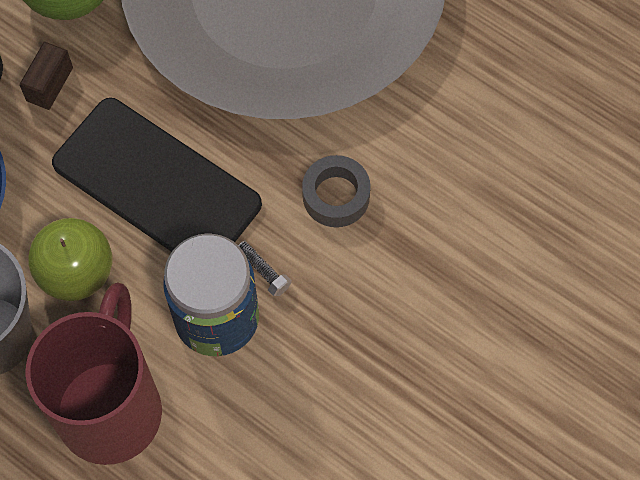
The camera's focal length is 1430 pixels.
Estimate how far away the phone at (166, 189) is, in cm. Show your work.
Actual size ~ 15.3 cm
Edge pixels: (76, 130), (237, 237)
Size in the image = sqrt((237 - 76)**2 + (237 - 130)**2) = 193 px
Distance from the camera = focal length * actual size / size in the image = 1430 * 15.3 / 193 = 113.4 cm
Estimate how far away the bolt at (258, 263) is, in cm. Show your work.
Actual size ~ 5.0 cm
Edge pixels: (239, 244), (285, 290)
Size in the image = sqrt((285 - 239)**2 + (290 - 244)**2) = 65 px
Distance from the camera = focal length * actual size / size in the image = 1430 * 5.0 / 65 = 110.0 cm
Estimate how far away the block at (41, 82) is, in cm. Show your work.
Actual size ~ 4.8 cm
Edge pixels: (31, 102), (61, 48)
Size in the image = sqrt((61 - 31)**2 + (102 - 48)**2) = 62 px
Distance from the camera = focal length * actual size / size in the image = 1430 * 4.8 / 62 = 110.7 cm
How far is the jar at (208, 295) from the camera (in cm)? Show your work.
Actual size ~ 6.0 cm
Edge pixels: (169, 308), (254, 281)
Size in the image = sqrt((254 - 169)**2 + (308 - 281)**2) = 89 px
Distance from the camera = focal length * actual size / size in the image = 1430 * 6.0 / 89 = 96.4 cm
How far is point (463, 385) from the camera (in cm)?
102.7
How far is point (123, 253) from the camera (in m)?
1.066
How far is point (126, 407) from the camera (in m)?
0.912
